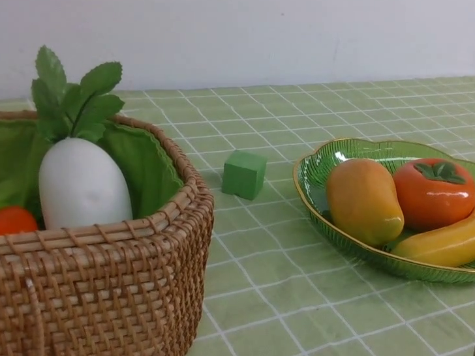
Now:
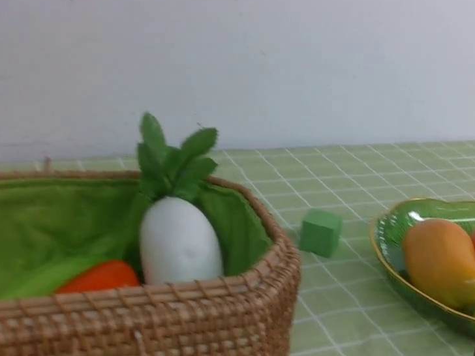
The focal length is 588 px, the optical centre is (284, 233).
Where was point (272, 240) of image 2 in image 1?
[183, 181]
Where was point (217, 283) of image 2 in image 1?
[120, 226]
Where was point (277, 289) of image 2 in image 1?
[186, 231]
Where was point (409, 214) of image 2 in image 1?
[334, 154]
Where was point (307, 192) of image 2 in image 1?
[232, 134]
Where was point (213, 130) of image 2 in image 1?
[117, 65]
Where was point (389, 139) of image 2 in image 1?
[318, 79]
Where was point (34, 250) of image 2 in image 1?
out of view
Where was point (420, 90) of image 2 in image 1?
[348, 27]
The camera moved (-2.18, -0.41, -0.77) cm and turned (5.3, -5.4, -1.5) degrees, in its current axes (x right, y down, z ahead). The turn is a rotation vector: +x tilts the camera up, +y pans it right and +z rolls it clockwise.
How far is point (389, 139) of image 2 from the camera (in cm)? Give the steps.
Match in image 1: (318, 79)
Lens distortion: small
With the camera's turn undone = (318, 79) rotated by (-5.3, 5.4, 1.5) degrees = (376, 136)
Parallax in x = 376 - 389 = -13 px
Pixels from centre = 376 - 284 = 92 px
Depth = (focal length * move right - pixels from centre * move ahead) / parallax = (588 * (-2.18) - 92 * (-0.77)) / (-13) = (-1281.84 - (-70.84)) / (-13) = -1211 / (-13) = 93.2 cm
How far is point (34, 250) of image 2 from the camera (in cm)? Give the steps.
Match in image 1: out of view, so can't triangulate
Estimated depth ~ 42.2 cm
